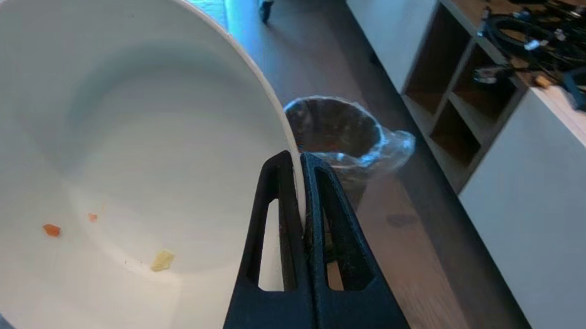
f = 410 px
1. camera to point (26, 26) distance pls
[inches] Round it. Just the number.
5
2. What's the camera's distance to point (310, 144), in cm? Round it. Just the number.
90
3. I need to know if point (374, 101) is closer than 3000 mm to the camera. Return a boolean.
true
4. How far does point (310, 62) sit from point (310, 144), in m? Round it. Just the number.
0.67
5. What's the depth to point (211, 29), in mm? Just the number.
118
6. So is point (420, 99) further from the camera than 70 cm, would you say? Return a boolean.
true
